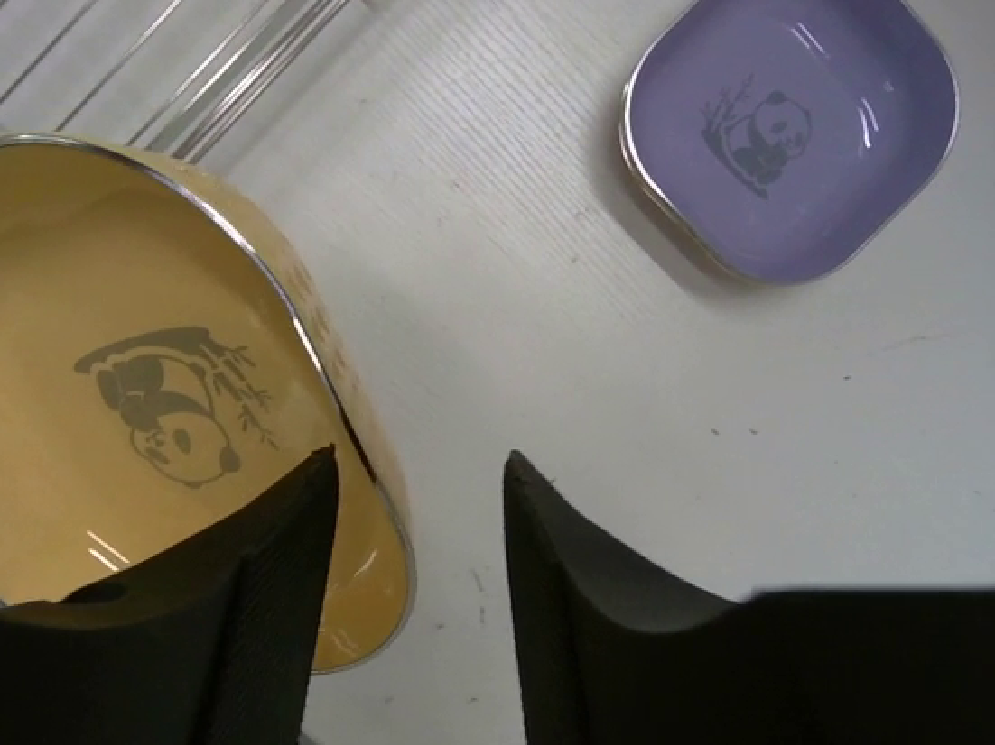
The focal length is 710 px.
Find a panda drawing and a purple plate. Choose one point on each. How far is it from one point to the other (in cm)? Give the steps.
Panda drawing: pixel (168, 383), depth ≈ 19.4 cm
Purple plate: pixel (791, 112), depth ≈ 37.0 cm
Gap across the image ≈ 29.5 cm
Depth gap = 37.0 − 19.4 = 17.6 cm
Total distance = √(gap across the image² + depth gap²) = √(29.5² + 17.6²) = 34.4 cm
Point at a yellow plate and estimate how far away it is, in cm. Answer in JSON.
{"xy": [116, 329], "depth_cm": 18.9}
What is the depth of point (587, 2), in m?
0.372
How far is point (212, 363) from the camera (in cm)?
18.6
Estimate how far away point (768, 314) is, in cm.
39.6
